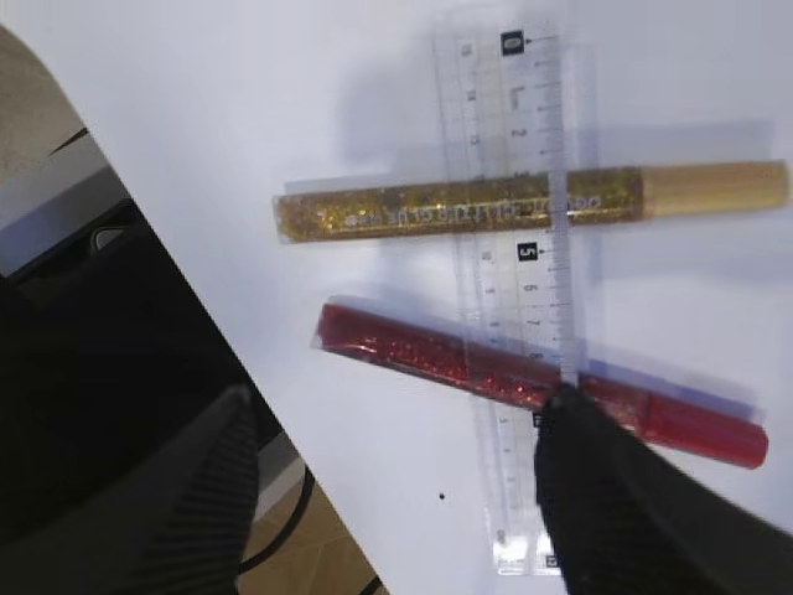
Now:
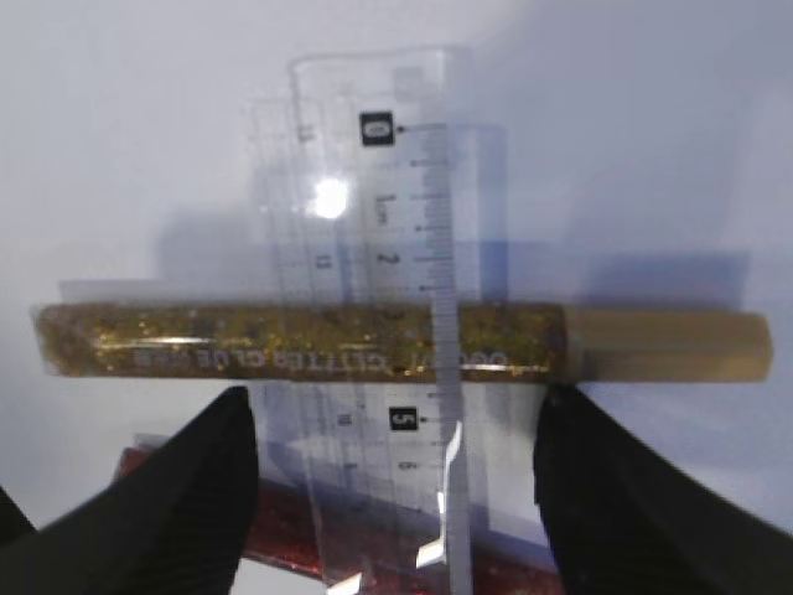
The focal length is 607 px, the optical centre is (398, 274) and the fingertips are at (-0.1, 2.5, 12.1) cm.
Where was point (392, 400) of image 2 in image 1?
[519, 239]
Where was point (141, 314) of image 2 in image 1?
[347, 193]
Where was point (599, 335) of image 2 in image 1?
[665, 182]
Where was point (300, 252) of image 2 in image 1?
[460, 133]
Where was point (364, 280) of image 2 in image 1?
[502, 150]
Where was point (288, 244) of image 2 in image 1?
[451, 129]
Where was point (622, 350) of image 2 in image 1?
[682, 192]
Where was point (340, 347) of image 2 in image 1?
[484, 202]
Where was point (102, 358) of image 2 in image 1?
[323, 225]
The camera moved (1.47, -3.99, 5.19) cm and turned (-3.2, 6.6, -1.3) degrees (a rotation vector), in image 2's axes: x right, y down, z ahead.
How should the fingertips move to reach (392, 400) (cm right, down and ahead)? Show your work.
Match in image 1: (519, 239)
Lens distortion: small
Corrected for the turn = (519, 239) rotated by (3.2, -6.6, 1.3) degrees = (449, 208)
Parallax in y = 208 - 400 = -192 px
Pixels from centre = 208 - 274 = -66 px
Depth = (focal length × move down - pixels from centre × move ahead) / parallax = (607 × (-3.99) - (-66) × 5.19) / (-192) = (-2421.93 - (-342.54)) / (-192) = -2079.39 / (-192) = 10.8 cm
Right of the camera = (x - centre x) × depth / focal length = (392 - 398) × 10.8 / 607 = -0.1 cm
Down from the camera = (y - centre y) × depth / focal length = (400 - 274) × 10.8 / 607 = 2.2 cm
From the fingertips = (right, down, depth) - fingertips = (-0.1, 2.2, 10.8) - (-0.1, 2.5, 12.1) = (0.0, -0.3, -1.3) cm
Between the fingers? yes
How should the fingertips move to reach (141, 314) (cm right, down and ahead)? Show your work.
Match in image 1: (347, 193)
Lens distortion: small
Corrected for the turn = (347, 193) rotated by (3.2, -6.6, 1.3) degrees = (277, 155)
Parallax in y = 155 - 314 = -159 px
Pixels from centre = 155 - 274 = -119 px
Depth = (focal length × move down - pixels from centre × move ahead) / parallax = (607 × (-3.99) - (-119) × 5.19) / (-159) = (-2421.93 - (-617.61)) / (-159) = -1804.32 / (-159) = 11.3 cm
Right of the camera = (x - centre x) × depth / focal length = (141 - 398) × 11.3 / 607 = -4.8 cm
Down from the camera = (y - centre y) × depth / focal length = (314 - 274) × 11.3 / 607 = 0.7 cm
From the fingertips = (right, down, depth) - fingertips = (-4.8, 0.7, 11.3) - (-0.1, 2.5, 12.1) = (-4.7, -1.8, -0.8) cm
Between the fingers? no
